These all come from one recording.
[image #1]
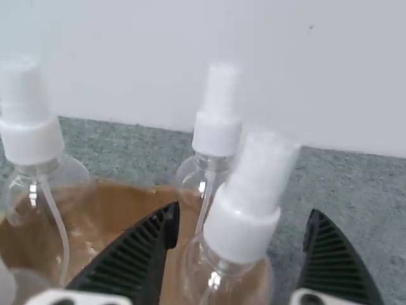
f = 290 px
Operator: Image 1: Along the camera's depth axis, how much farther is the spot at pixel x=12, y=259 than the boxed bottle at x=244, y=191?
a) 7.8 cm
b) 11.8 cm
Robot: a
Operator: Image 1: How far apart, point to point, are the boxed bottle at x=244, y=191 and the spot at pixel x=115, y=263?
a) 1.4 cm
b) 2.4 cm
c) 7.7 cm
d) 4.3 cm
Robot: d
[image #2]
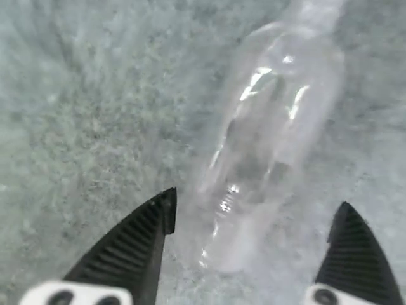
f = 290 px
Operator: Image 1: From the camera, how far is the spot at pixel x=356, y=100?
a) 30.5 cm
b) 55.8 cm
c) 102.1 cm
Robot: a
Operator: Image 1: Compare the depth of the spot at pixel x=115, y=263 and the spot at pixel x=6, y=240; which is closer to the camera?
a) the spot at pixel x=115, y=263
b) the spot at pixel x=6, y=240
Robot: a
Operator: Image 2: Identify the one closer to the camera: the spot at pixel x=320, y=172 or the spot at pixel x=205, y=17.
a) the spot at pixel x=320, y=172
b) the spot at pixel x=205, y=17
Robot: b
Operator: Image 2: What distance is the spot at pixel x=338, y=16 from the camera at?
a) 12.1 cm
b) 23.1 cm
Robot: a
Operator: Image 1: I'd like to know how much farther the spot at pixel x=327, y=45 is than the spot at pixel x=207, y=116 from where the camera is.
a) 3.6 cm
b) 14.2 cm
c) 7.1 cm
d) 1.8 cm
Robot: b
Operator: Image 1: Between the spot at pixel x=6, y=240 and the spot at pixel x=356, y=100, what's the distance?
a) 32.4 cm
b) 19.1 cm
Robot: a
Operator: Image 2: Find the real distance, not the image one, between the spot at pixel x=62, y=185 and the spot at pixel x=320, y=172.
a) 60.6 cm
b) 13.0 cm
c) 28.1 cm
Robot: b
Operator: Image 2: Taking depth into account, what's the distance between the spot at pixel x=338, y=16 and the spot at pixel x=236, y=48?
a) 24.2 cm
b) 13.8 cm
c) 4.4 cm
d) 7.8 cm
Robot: c
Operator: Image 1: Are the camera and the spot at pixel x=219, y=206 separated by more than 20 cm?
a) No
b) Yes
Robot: a
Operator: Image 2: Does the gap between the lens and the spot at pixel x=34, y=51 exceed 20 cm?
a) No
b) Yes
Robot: a
